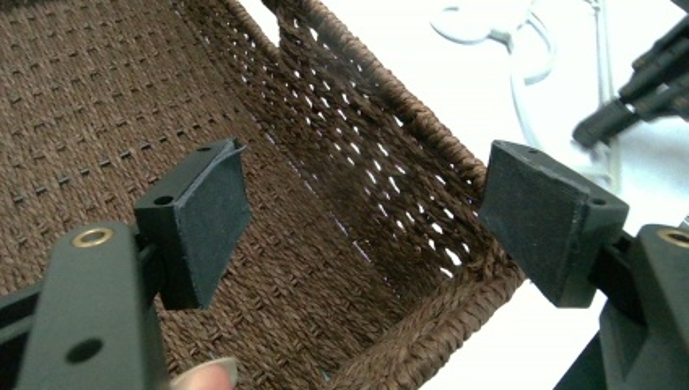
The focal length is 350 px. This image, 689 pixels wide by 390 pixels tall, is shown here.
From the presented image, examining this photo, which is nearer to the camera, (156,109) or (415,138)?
(415,138)

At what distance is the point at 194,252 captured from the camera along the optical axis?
0.08 metres

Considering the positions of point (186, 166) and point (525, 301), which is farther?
point (525, 301)

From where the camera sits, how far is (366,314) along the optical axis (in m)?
0.20

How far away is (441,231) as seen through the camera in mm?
146

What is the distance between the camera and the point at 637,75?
10.82 inches

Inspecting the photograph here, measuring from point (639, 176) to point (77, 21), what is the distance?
0.47m

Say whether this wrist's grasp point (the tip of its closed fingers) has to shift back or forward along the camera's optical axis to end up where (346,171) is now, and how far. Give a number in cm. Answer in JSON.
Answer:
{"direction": "forward", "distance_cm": 8.1}

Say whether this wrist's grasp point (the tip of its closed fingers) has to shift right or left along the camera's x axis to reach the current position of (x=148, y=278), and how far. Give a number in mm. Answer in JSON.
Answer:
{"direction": "left", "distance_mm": 44}

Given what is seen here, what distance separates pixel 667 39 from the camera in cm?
26.6

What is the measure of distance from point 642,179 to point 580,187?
11.57 inches

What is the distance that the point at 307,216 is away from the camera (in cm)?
22.5

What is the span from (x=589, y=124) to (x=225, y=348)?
0.31 m

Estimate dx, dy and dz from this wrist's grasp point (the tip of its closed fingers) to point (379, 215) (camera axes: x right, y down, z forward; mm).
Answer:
(13, 15, 74)

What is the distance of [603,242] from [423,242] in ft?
0.28

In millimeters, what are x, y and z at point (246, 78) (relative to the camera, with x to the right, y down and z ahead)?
(-68, -81, 244)

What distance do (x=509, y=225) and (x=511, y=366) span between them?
0.15m

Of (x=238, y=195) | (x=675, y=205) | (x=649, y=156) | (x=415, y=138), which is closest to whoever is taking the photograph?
(x=238, y=195)

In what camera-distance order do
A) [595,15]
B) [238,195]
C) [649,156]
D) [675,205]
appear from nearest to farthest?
1. [238,195]
2. [675,205]
3. [649,156]
4. [595,15]

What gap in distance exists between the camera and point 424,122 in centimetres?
12.3

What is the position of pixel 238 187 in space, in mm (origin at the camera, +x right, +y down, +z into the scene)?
(-32, -2, 104)

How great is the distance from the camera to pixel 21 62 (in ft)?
0.81

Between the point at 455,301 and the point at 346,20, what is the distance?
302mm

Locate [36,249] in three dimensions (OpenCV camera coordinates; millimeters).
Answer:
(-167, 29, 190)

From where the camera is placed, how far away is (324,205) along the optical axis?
231mm

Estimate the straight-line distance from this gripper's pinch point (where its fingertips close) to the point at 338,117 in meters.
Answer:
0.07
